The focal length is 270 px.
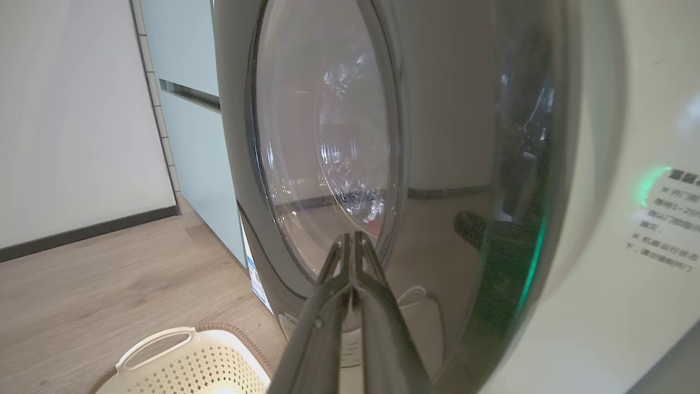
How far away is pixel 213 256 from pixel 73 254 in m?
0.45

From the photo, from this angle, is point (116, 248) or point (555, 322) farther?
point (116, 248)

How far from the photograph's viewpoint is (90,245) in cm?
87.6

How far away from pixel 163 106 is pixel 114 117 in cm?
16.1

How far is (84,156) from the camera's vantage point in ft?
2.74

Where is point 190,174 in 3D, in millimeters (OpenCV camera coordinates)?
(-511, -71, 846)

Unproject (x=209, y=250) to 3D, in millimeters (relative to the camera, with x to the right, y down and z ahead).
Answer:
(-486, 187, 920)

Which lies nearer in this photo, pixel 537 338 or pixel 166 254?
pixel 537 338

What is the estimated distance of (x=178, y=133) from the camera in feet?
2.68

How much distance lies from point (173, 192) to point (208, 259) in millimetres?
390

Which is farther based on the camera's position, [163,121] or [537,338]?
[163,121]

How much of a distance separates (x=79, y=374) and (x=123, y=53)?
0.87 metres

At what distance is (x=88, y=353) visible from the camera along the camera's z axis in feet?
1.81

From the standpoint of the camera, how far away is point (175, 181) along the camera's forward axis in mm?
1055

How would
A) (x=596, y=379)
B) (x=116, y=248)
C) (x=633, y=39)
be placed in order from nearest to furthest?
1. (x=633, y=39)
2. (x=596, y=379)
3. (x=116, y=248)

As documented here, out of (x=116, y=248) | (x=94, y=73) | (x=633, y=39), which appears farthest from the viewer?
(x=116, y=248)

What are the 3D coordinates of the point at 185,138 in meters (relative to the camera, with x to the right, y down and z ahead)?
(-0.477, -0.168, 0.767)

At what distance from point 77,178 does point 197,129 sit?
568 millimetres

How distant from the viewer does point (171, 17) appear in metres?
0.56

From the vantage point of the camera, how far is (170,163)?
101.8cm

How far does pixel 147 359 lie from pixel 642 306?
597 millimetres

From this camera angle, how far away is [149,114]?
3.016ft

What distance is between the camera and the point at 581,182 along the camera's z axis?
156 mm
